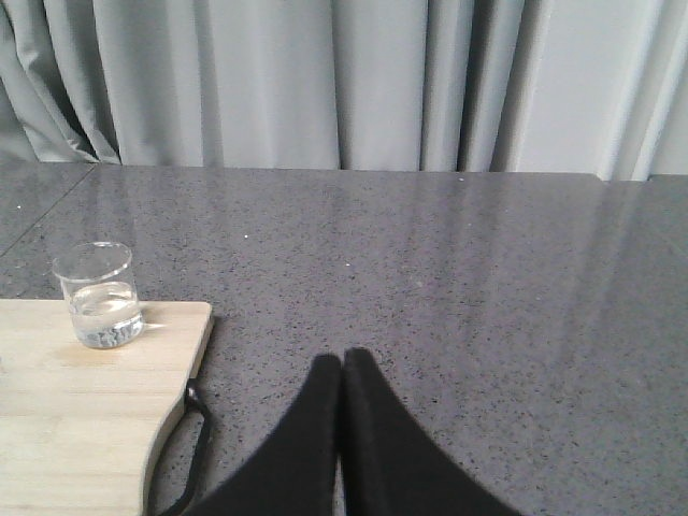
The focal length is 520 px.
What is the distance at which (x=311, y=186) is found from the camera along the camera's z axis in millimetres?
664

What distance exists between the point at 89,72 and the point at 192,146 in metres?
0.15

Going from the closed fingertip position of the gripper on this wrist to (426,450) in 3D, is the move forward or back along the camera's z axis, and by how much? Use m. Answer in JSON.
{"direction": "back", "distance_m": 0.041}

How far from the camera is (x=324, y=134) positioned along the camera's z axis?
69.4 cm

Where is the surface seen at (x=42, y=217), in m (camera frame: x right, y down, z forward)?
(-0.328, -0.031, 0.569)

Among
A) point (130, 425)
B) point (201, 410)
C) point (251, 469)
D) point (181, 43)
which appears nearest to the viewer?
point (251, 469)

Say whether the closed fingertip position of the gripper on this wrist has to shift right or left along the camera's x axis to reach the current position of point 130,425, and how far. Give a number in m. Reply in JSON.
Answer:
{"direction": "left", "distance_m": 0.128}

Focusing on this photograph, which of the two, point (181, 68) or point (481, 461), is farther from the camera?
point (181, 68)

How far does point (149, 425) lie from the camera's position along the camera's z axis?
1.016 ft

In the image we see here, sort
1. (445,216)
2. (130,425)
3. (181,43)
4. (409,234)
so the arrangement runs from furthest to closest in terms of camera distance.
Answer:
(181,43) → (445,216) → (409,234) → (130,425)

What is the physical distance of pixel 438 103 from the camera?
26.43 inches

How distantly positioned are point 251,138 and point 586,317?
1.549 feet

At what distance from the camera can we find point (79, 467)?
0.931ft

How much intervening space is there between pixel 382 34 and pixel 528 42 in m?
0.18

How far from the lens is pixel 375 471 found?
71 millimetres

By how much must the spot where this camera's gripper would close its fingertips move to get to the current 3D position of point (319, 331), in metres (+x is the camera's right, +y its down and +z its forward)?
(-0.023, 0.035, 0.297)

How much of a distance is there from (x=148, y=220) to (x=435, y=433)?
387mm

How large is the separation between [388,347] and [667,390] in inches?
7.71

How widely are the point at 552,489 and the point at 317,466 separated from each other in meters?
0.28

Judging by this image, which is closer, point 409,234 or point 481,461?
point 481,461

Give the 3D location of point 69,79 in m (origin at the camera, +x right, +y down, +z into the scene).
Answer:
(-0.335, -0.201, 0.637)

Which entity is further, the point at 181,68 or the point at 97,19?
the point at 181,68

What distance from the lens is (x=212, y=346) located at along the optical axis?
0.40m

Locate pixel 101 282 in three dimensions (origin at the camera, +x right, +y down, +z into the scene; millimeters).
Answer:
(-158, 23, 339)

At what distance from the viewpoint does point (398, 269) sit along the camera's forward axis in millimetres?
498

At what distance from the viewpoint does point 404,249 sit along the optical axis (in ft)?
1.74

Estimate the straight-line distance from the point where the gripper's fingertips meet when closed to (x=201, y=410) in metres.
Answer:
0.24
